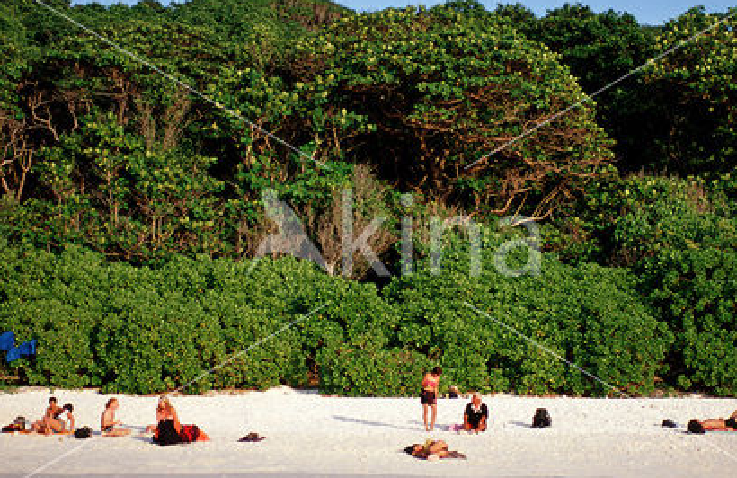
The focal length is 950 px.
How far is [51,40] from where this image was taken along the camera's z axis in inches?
1705

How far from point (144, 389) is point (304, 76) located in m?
14.0

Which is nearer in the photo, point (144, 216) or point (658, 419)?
point (658, 419)

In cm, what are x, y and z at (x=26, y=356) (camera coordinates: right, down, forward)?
(-833, 287, 2350)

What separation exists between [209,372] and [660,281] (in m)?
11.8

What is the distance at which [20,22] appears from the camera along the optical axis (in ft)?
161

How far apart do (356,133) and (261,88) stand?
358cm

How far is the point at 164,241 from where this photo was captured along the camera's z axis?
28.9 meters

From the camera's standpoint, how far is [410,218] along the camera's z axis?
28.3 meters

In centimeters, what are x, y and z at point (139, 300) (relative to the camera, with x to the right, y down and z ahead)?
(-576, 156, 2418)

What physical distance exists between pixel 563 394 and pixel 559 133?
1091 centimetres

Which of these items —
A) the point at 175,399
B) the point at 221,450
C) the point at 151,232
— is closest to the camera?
the point at 221,450

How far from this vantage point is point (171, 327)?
22.7 meters

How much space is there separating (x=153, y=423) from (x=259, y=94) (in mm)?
14074

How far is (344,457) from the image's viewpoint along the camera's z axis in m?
16.3

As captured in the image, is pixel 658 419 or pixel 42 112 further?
pixel 42 112

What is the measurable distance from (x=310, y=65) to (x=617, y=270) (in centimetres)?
1295

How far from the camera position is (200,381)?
22.8 meters

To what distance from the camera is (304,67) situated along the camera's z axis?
1287 inches

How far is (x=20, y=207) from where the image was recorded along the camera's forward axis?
29.3m

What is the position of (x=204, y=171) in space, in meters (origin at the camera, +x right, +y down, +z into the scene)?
(-5.26, -2.16, 30.69)

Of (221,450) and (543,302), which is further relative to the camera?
(543,302)

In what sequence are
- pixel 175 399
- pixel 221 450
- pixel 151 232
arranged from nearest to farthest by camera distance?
pixel 221 450 < pixel 175 399 < pixel 151 232
